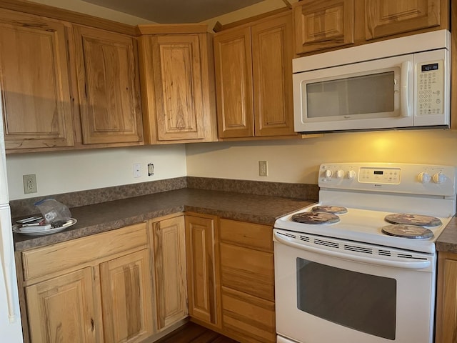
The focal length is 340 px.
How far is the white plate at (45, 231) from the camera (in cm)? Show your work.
Endpoints: (13, 231), (76, 223)
Real span: about 31.7 cm
Span in the image = sqrt((76 - 13)^2 + (231 - 223)^2) = 64 px
Depth = focal length * real span / span in the image = 340 * 31.7 / 64 = 168.4 cm
